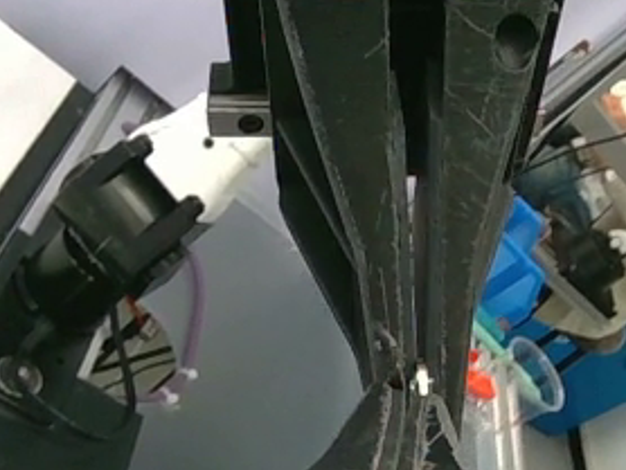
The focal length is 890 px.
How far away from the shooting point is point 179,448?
0.642 metres

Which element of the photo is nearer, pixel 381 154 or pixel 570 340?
pixel 381 154

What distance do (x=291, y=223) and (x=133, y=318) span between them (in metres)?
0.503

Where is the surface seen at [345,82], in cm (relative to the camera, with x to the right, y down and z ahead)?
(0.6, -2.6, 15.5)

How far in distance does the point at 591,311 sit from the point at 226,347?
3.143 feet

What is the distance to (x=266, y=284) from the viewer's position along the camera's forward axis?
0.840 meters

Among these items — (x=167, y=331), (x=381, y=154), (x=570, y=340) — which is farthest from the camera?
(x=570, y=340)

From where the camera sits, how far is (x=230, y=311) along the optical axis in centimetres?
77.8

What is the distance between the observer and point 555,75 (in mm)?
804

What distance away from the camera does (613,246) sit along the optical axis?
1.518 metres

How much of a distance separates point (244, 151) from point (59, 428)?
21.3cm

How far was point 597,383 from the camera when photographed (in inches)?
106.65

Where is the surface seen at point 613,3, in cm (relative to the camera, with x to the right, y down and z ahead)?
(26.5, -20.4, 76.6)

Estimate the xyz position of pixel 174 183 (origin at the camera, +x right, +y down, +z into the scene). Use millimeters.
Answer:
(-80, -30, 546)

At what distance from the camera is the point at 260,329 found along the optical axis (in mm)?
791

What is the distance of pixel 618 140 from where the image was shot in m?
0.851

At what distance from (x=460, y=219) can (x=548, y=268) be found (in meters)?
1.352

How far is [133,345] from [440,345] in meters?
0.541

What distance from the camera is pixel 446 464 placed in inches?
4.11

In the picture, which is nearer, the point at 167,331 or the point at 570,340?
the point at 167,331

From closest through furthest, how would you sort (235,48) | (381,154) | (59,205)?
(381,154)
(235,48)
(59,205)

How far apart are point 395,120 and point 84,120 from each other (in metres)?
0.671
